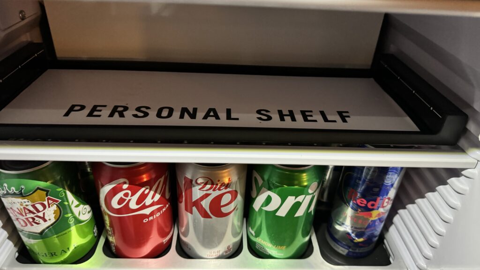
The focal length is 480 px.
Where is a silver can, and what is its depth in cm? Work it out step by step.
Position in the image: (211, 208)
Edge pixels: (210, 257), (212, 164)
Span in pixels = √((212 - 210)² + (257 - 164)²) = 93 px
Real span ≈ 8.6 cm
Depth = focal length × real span / span in pixels = 480 × 8.6 / 93 = 44.4 cm
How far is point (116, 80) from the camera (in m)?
0.467
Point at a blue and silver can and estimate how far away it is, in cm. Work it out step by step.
Position in the image: (362, 208)
Edge pixels: (341, 253), (380, 167)
Span in pixels = √((380 - 341)² + (253 - 167)²) = 94 px
Real span ≈ 9.2 cm
Depth = focal length × real span / span in pixels = 480 × 9.2 / 94 = 47.0 cm
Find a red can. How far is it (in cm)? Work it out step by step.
Position in the image: (135, 207)
Edge pixels: (123, 162), (150, 257)
Span in pixels = √((150 - 123)² + (257 - 162)²) = 99 px
Real span ≈ 9.0 cm
Depth = focal length × real span / span in pixels = 480 × 9.0 / 99 = 43.6 cm
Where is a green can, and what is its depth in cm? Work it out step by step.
Position in the image: (282, 209)
Edge pixels: (271, 257), (293, 166)
Span in pixels = √((293 - 271)² + (257 - 166)²) = 94 px
Real span ≈ 8.8 cm
Depth = focal length × real span / span in pixels = 480 × 8.8 / 94 = 44.9 cm
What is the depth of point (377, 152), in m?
0.399
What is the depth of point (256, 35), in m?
0.494
